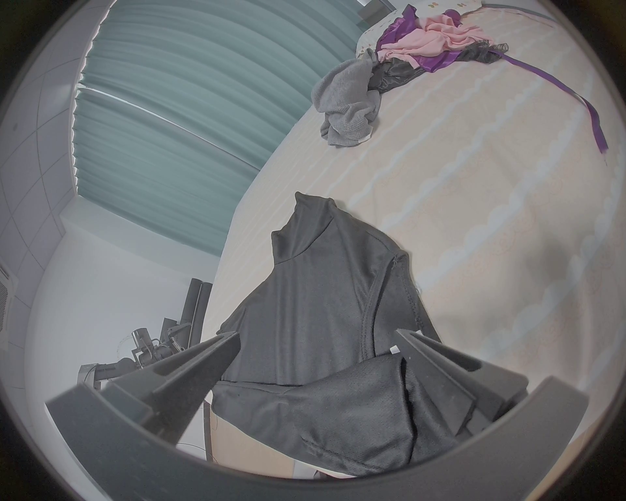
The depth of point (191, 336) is 165.9 centimeters.
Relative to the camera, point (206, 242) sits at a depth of 227.2 centimeters.
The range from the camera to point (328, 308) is 20.3 centimeters.
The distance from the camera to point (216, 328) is 59.0 centimeters.
